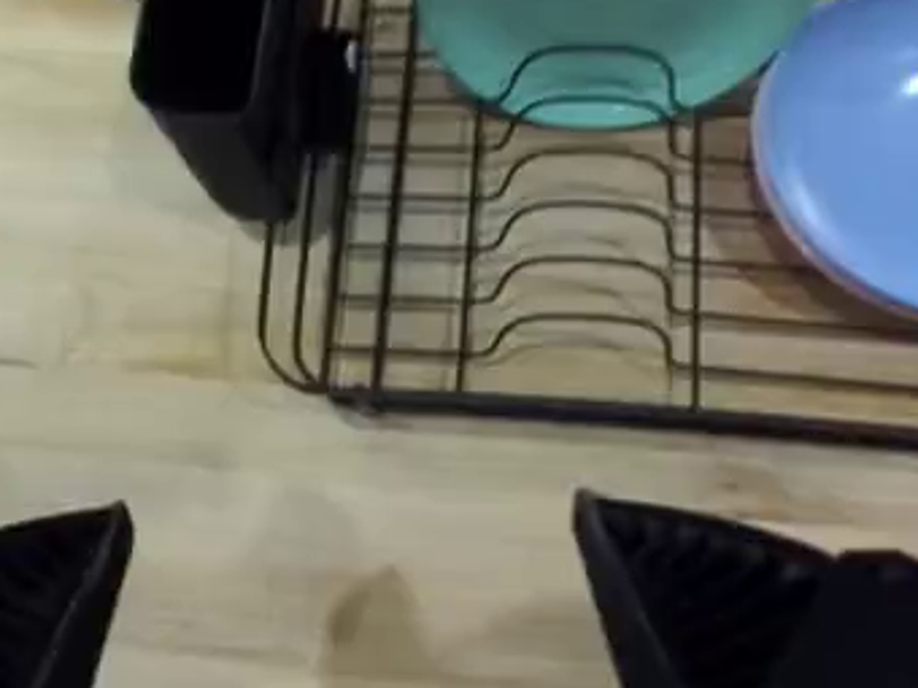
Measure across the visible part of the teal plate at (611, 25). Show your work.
Actual span ≈ 16.4 cm
Edges: (427, 45), (778, 45)
Apparent span = 778 − 427 = 351 px
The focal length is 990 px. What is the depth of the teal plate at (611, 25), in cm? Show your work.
Depth = focal length × actual span ÷ apparent span = 990 × 16.4 ÷ 351 = 46.3 cm
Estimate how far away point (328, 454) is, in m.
0.486
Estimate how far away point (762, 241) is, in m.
0.493
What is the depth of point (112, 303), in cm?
51.3
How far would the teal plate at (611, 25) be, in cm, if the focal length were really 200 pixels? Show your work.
Depth = focal length × actual span ÷ apparent span = 200 × 16.4 ÷ 351 = 9.3 cm
